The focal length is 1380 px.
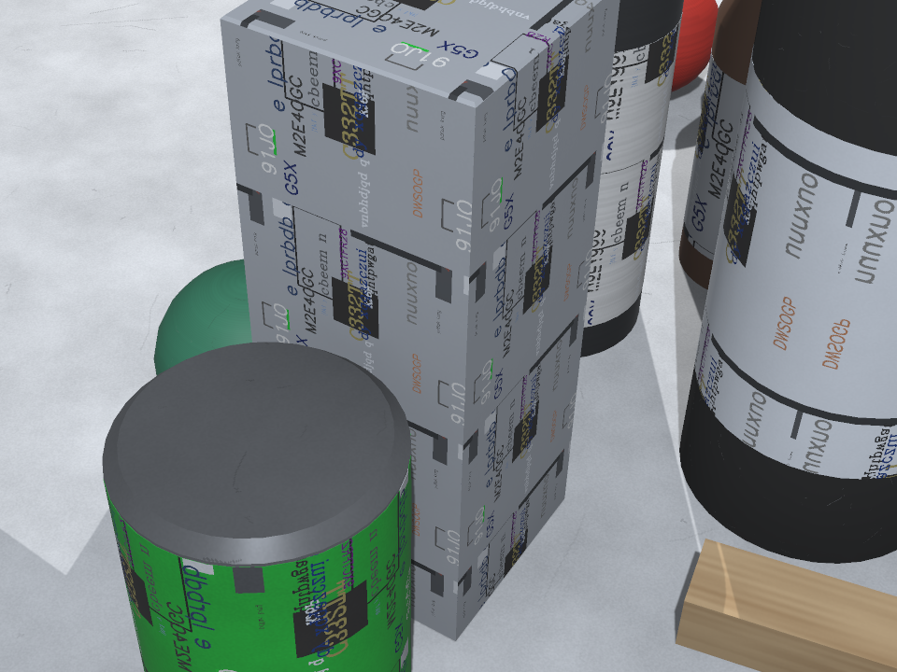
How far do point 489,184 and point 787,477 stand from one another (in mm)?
166

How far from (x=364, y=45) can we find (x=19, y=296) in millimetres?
275

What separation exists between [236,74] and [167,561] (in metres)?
0.12

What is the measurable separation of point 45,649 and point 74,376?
4.76 inches

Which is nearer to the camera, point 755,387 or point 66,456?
point 755,387

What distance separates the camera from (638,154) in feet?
1.53

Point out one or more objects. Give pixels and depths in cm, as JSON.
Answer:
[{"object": "box", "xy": [433, 239], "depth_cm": 32.5}]

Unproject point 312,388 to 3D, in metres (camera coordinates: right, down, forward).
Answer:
(-0.034, 0.013, 0.343)

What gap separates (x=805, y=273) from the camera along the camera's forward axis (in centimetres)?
37.9

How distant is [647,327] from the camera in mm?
532

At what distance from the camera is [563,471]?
1.481ft

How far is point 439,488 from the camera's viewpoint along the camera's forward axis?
37.9cm

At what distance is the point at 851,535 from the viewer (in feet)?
1.43

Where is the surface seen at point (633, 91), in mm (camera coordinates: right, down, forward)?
(60, -79, 446)

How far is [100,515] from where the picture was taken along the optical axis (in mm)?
455

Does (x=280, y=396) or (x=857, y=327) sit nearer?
(x=280, y=396)

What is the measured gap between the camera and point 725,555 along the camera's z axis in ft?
1.38

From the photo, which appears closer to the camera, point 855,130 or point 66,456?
point 855,130
